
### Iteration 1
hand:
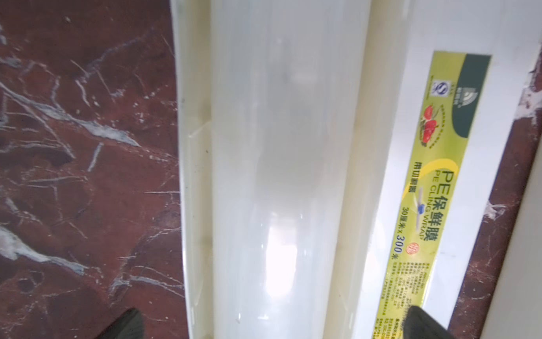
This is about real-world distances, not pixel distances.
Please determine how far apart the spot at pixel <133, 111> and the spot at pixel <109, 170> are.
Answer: 0.042 metres
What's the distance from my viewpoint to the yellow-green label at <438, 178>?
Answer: 0.149 metres
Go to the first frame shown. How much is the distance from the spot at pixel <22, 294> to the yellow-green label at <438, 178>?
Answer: 0.302 metres

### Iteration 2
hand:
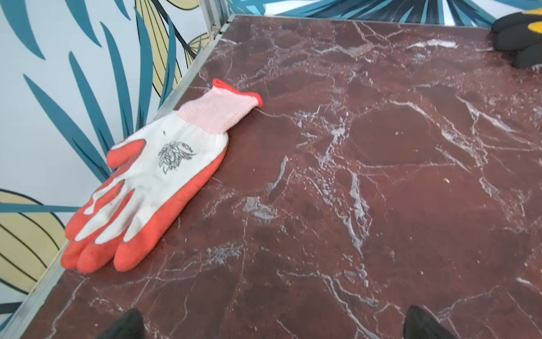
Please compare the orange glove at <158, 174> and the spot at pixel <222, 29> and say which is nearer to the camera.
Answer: the orange glove at <158, 174>
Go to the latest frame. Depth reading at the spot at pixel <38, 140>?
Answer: 0.249 metres
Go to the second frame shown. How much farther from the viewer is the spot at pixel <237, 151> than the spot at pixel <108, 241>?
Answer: 0.062 metres
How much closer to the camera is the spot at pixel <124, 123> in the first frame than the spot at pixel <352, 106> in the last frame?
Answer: 0.115 metres
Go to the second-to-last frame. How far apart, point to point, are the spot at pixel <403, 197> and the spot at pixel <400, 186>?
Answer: 0.008 metres
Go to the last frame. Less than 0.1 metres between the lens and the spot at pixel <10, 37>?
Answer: no
